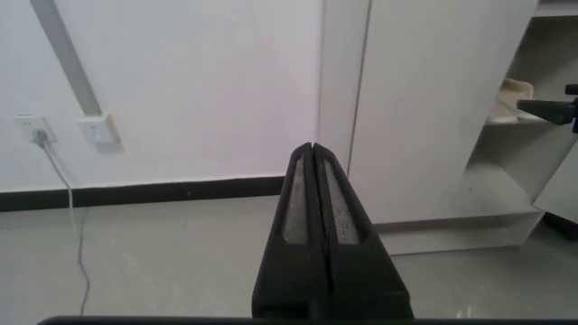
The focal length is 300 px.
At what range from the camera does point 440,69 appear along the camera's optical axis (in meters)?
0.44

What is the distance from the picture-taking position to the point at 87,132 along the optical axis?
0.69 m

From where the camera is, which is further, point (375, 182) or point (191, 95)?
point (191, 95)

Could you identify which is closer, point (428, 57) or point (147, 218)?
point (428, 57)

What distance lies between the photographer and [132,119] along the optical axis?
708 mm

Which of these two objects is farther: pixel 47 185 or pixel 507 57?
pixel 47 185

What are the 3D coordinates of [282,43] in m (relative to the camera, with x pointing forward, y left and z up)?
(0.645, 0.008, 0.270)

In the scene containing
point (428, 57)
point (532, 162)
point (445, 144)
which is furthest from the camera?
point (532, 162)

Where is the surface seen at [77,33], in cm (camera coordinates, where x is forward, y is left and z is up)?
(60.0, 42.9, 27.3)

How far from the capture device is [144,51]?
0.63 m

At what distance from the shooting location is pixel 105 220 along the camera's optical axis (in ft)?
2.62

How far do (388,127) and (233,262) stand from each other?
477 millimetres

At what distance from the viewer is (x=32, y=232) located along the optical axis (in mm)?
772

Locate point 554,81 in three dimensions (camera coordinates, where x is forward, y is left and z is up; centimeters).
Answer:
(60.2, -56.1, 17.7)

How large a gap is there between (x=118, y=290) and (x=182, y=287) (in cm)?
14.5

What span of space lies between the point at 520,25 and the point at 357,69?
242 mm

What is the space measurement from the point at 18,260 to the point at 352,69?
35.01 inches

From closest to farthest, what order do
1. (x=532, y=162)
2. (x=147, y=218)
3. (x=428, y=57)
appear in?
(x=428, y=57), (x=532, y=162), (x=147, y=218)

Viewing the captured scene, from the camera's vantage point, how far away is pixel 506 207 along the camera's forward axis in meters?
0.69

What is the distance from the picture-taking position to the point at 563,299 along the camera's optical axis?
2.155 ft

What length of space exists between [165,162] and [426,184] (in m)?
0.64

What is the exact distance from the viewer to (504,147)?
740mm

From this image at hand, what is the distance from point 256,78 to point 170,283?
20.16 inches
